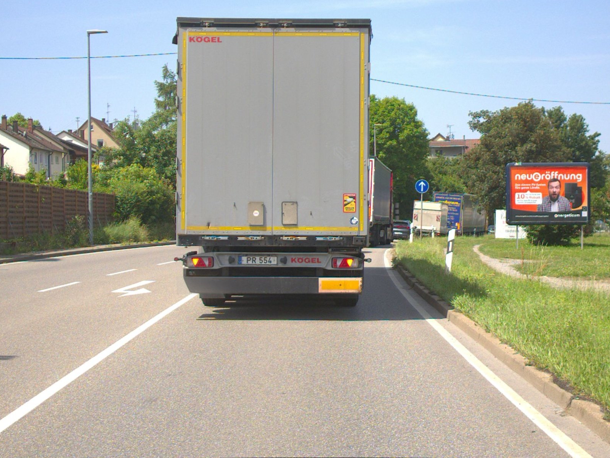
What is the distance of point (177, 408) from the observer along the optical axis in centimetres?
1000

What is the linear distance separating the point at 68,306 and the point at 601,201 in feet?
161

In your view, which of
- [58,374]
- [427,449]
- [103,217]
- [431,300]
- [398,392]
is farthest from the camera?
[103,217]

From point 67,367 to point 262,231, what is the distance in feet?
15.9

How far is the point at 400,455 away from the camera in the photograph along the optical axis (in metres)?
8.14

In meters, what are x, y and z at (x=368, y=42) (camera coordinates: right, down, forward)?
(0.80, -2.34, 16.47)

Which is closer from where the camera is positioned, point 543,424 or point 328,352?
point 543,424

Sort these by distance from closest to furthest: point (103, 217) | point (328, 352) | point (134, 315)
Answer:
point (328, 352) → point (134, 315) → point (103, 217)

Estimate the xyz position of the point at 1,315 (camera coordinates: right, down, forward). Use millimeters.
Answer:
(-4188, 1189, 18099)

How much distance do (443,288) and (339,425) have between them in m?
12.5

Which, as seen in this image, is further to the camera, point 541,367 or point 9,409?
point 541,367

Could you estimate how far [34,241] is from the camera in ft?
132

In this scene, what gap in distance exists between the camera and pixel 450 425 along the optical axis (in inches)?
359

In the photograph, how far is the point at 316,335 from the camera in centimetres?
1561

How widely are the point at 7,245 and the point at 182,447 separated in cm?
3045

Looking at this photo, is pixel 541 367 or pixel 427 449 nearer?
pixel 427 449

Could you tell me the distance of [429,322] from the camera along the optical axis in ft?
57.3

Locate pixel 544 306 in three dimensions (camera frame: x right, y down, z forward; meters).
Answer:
(3.04, 0.98, 16.57)

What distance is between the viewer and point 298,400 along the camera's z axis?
1040 centimetres

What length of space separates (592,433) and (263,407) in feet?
8.29

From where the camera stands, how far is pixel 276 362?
42.3ft

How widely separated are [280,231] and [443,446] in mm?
8726

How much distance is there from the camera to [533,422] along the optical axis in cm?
928
